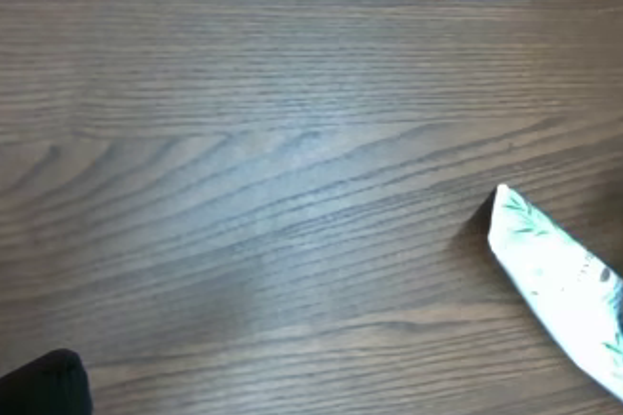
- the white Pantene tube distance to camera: 15.6in.
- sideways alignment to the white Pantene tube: Right 4.4in.
